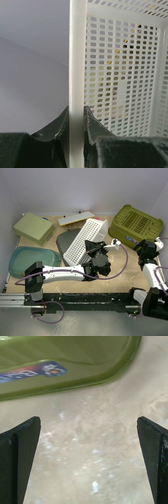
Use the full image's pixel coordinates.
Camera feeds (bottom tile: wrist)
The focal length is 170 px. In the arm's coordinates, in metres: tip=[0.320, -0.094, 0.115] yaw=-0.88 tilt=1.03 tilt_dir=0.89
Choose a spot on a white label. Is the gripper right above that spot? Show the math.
White label: pixel (18, 374)
Spot straight below the gripper: (111, 420)
Gap right in the picture ≈ -0.092 m
Gap up in the picture ≈ 0.054 m
Picture right, in the arm's axes = (cos(yaw), sin(yaw)) = (cos(-0.88), sin(-0.88)) = (0.637, -0.771)
Picture up, in the arm's axes = (-sin(yaw), cos(yaw)) = (0.771, 0.637)
Move = gap right × picture right + gap up × picture up = -0.092 × (0.637, -0.771) + 0.054 × (0.771, 0.637) = (-0.017, 0.105) m
Target = tip + move = (0.320, -0.094) + (-0.017, 0.105) = (0.303, 0.011) m
Length of the move = √((-0.017)² + 0.105²) = 0.106 m
Lined up (within 0.02 m)? 0.106 ≥ 0.02, so no
